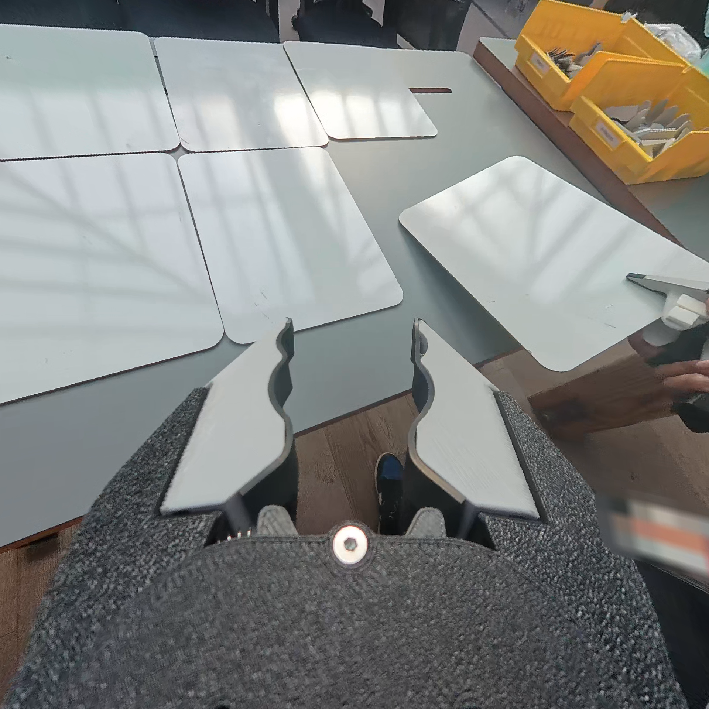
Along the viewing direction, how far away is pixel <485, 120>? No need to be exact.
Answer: ~25 in
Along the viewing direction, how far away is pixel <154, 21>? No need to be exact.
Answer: ~39 in
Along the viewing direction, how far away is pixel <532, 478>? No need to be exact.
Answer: ~3 in
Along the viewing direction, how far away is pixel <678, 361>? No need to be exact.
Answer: ~12 in
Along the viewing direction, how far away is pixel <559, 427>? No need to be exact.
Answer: ~44 in
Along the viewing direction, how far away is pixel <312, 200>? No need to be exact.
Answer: ~17 in
